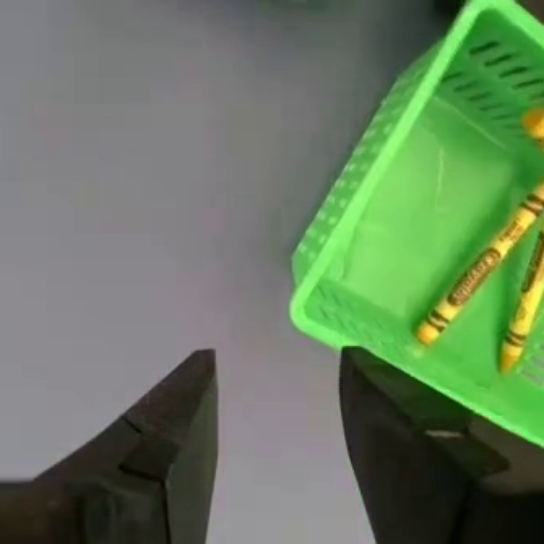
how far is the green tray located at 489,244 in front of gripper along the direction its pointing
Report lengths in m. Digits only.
0.116
